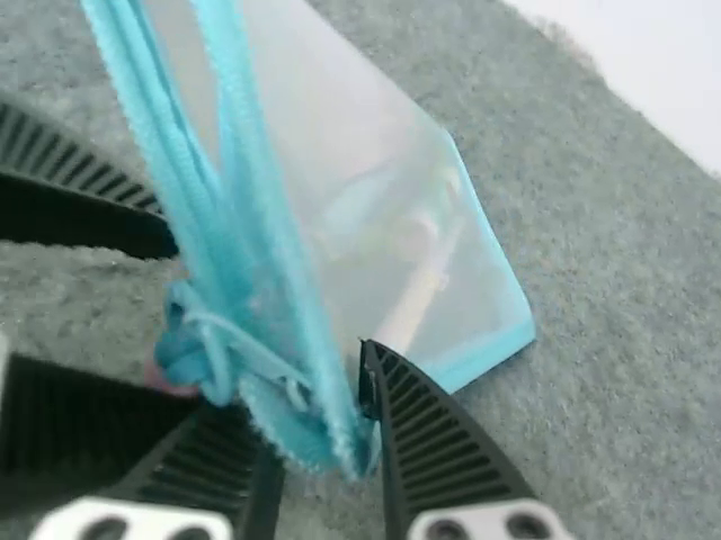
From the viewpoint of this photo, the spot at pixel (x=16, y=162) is 106 mm away.
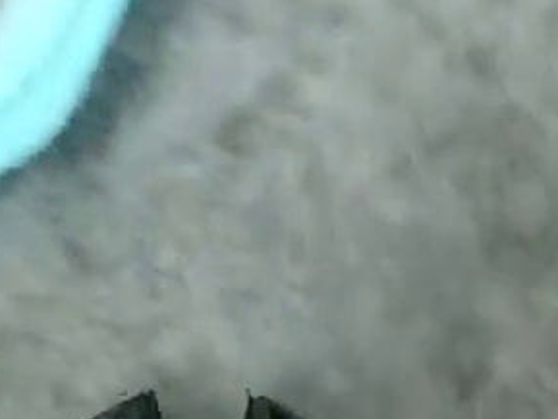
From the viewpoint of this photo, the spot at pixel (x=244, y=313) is 152 mm away.
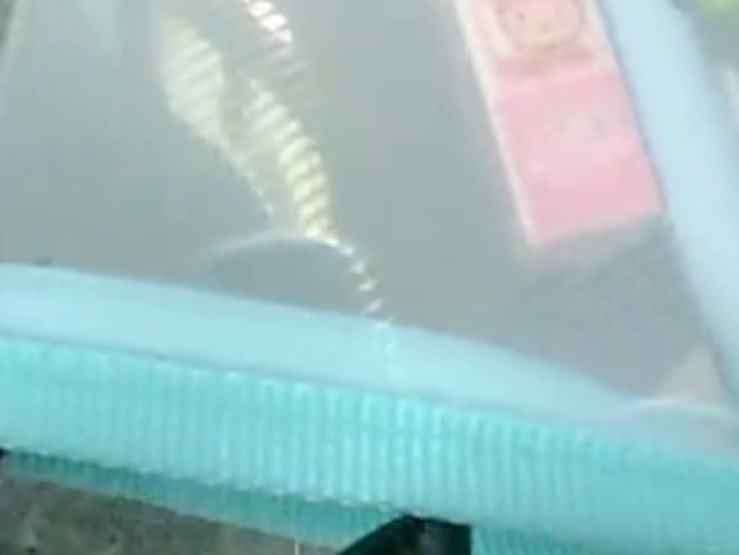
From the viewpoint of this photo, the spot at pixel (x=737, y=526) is 111 mm away.
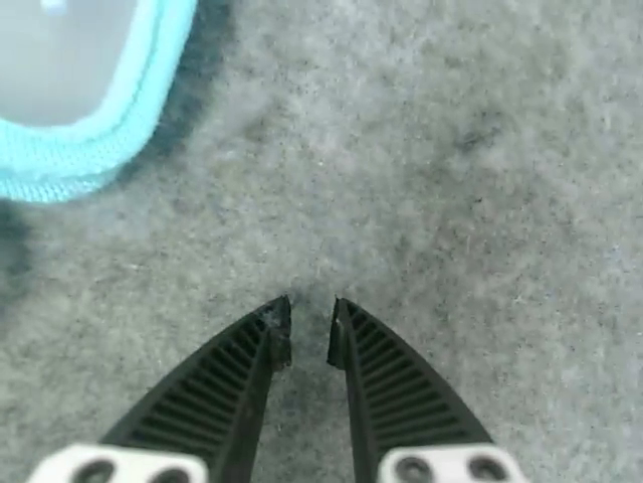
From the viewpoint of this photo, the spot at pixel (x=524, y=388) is 162 mm away.
